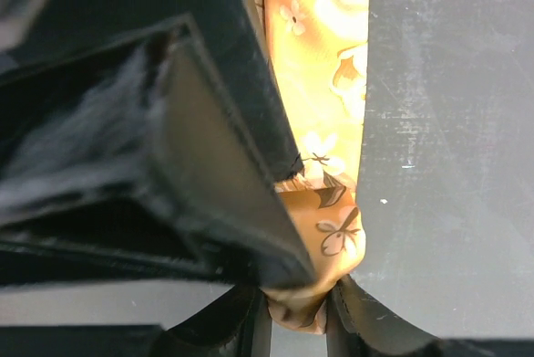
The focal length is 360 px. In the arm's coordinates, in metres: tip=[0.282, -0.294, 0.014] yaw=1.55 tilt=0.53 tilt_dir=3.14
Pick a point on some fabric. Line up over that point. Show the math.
Fabric: at (316, 36)
Where the gripper would land: (298, 265)
Error right in the picture ≈ 0.006 m
Error up in the picture ≈ 0.085 m
Picture right, in the arm's axes = (cos(yaw), sin(yaw)) = (cos(1.55), sin(1.55)) = (0.021, 1.000)
Picture up, in the arm's axes = (-sin(yaw), cos(yaw)) = (-1.000, 0.021)
Move = error right × picture right + error up × picture up = 0.006 × (0.021, 1.000) + 0.085 × (-1.000, 0.021) = (-0.085, 0.008) m
New position = tip + move = (0.282, -0.294) + (-0.085, 0.008) = (0.197, -0.286) m
Length of the move = √((-0.085)² + 0.008²) = 0.085 m
Lined up already (within 0.02 m)? 0.085 ≥ 0.02, so no
